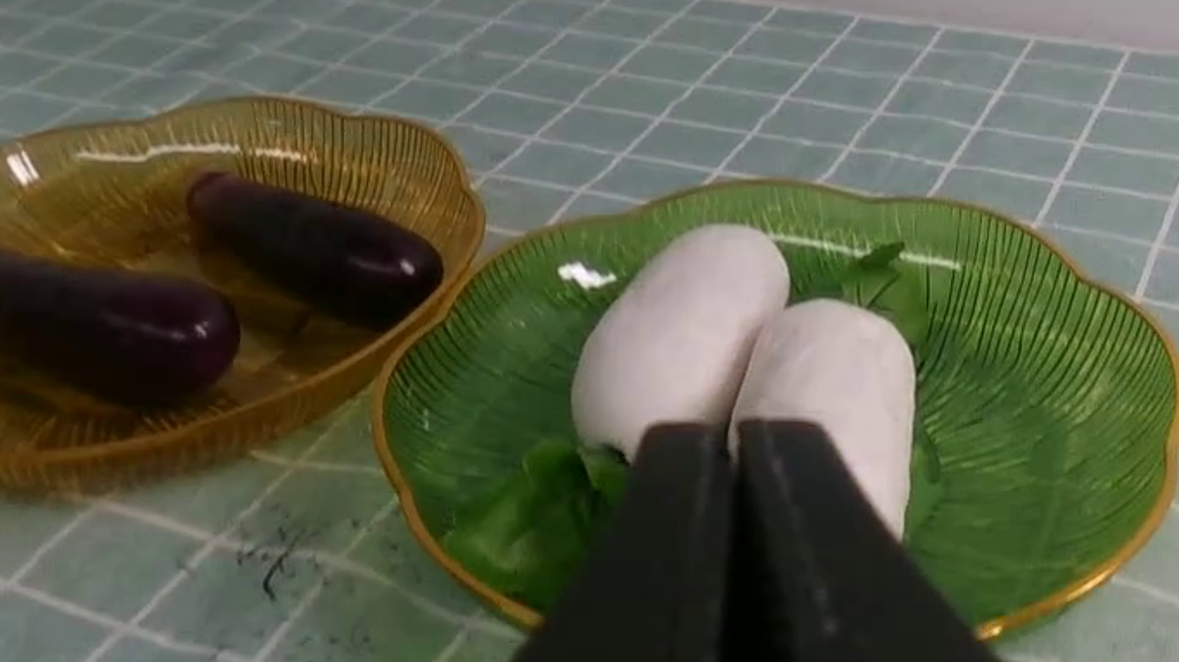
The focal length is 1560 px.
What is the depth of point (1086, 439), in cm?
50.4
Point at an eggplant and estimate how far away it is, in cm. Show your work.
Position in the image: (123, 331)
Endpoints: (57, 374), (80, 266)
Size in the image = sqrt((80 - 57)^2 + (374 - 266)^2) = 110 px
Actual size ≈ 3.9 cm
Distance from the camera = focal length * actual size / size in the image = 1560 * 3.9 / 110 = 55.3 cm
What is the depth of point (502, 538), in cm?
46.4
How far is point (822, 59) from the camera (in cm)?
80.7
